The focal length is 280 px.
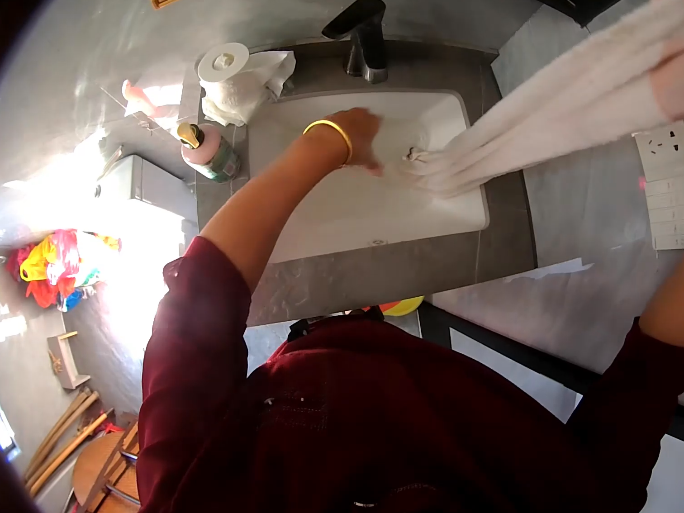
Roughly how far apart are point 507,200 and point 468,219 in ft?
0.280

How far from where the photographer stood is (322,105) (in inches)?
21.22

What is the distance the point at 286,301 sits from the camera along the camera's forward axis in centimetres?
42.2

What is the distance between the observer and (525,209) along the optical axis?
1.470 ft

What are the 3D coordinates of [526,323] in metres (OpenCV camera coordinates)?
(0.405, 0.150, 0.509)

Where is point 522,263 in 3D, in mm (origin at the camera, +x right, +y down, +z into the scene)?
(340, 12, 451)

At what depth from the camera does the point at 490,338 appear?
0.653 metres

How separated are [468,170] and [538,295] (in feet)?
1.013

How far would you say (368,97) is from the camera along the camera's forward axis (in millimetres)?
562

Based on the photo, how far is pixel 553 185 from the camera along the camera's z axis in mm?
370

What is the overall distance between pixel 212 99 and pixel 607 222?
65.0 centimetres

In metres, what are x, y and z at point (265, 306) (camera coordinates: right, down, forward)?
(-0.121, 0.077, 0.424)

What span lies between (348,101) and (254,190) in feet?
1.406

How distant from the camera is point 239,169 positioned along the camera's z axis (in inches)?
16.61

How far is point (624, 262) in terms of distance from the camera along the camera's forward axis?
9.42 inches

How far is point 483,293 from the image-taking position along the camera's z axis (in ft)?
2.294
